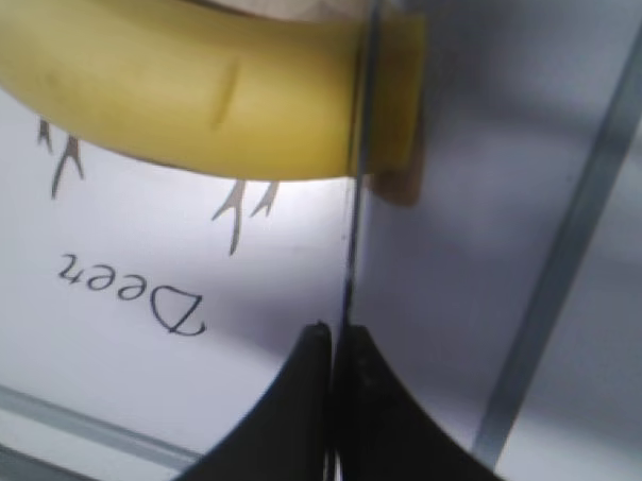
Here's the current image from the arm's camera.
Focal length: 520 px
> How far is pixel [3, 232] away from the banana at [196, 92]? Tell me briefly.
That's roughly 7.8 centimetres.
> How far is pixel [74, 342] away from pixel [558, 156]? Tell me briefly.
That's roughly 13.1 centimetres.
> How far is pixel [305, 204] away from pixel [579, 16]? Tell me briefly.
That's roughly 7.1 centimetres.
